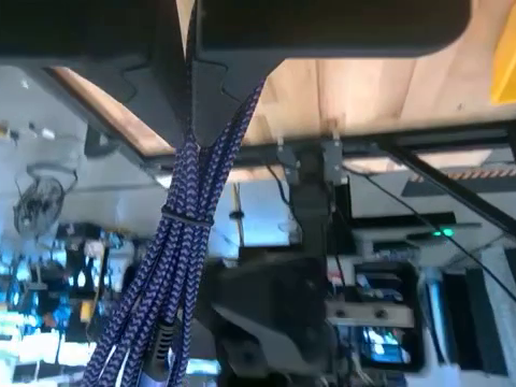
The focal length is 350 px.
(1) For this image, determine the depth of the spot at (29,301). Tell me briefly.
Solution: The spot at (29,301) sits 4356 mm from the camera.
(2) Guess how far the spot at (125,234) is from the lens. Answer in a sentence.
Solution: The z-distance from the camera to the spot at (125,234) is 4765 mm.
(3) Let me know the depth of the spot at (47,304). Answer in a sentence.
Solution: The distance between the camera and the spot at (47,304) comes out to 4286 mm.
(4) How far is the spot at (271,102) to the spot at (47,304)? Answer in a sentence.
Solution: The real-world distance between the spot at (271,102) and the spot at (47,304) is approximately 4877 mm.
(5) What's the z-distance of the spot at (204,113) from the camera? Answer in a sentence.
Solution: Seen from the camera, the spot at (204,113) lies at a depth of 79 mm.
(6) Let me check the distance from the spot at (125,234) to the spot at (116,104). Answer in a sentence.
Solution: The distance of the spot at (125,234) from the spot at (116,104) is about 4534 mm.
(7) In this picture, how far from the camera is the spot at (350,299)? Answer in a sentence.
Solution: Relative to the camera, the spot at (350,299) sits at a depth of 207 mm.
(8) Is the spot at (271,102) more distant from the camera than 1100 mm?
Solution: No.
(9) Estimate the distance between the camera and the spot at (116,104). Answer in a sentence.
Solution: In this image, the depth of the spot at (116,104) is roughly 594 mm.
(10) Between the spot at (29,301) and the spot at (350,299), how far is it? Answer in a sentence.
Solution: The distance separating the spot at (350,299) and the spot at (29,301) is roughly 5352 mm.
